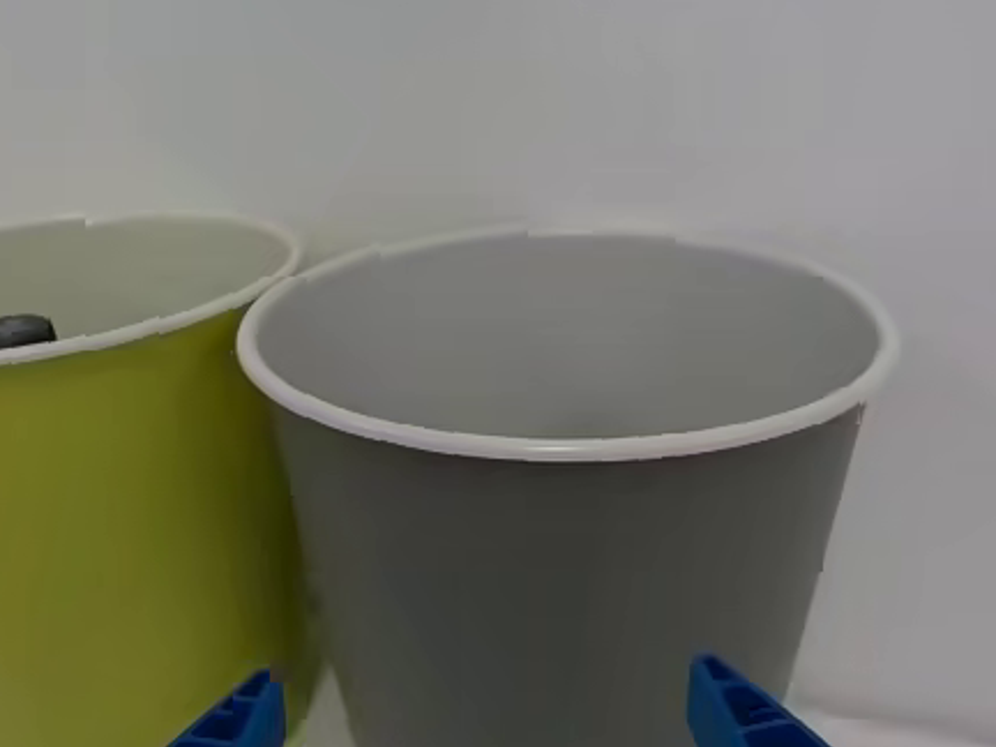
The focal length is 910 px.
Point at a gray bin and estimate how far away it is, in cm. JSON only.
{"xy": [572, 655], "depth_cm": 24.8}
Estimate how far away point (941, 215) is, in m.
0.340
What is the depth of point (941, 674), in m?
0.428
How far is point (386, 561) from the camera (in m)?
0.245
